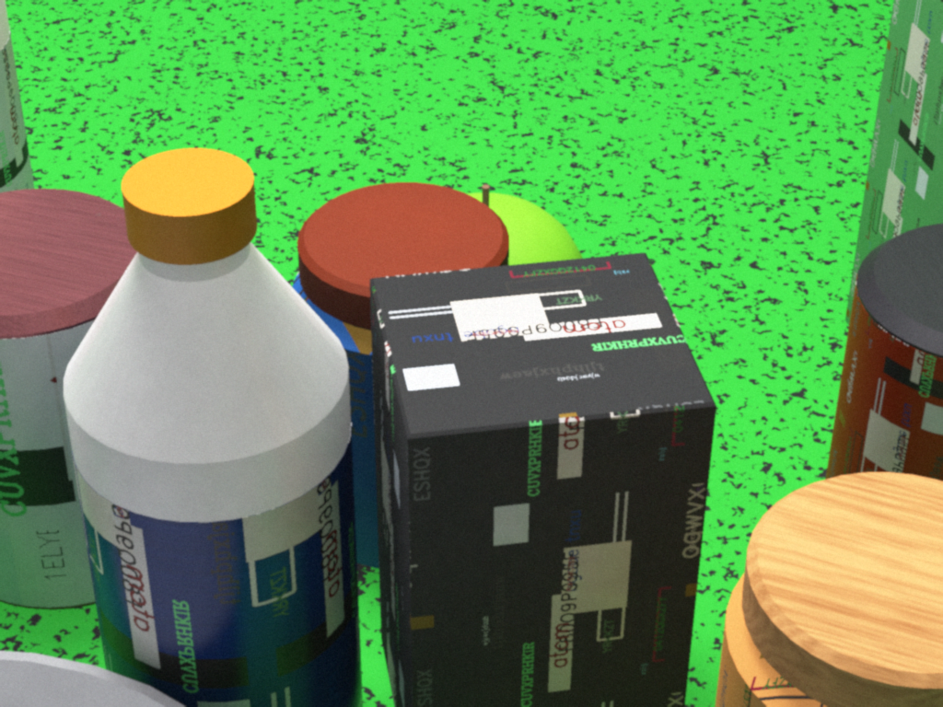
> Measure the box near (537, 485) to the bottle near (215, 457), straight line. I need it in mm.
about 76 mm
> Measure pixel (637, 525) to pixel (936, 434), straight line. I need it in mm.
about 91 mm
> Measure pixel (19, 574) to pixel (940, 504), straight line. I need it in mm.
about 289 mm
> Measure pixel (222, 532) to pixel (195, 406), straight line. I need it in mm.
about 34 mm
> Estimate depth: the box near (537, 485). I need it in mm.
about 445 mm
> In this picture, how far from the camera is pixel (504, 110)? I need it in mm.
about 824 mm
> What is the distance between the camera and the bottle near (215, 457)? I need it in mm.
about 430 mm
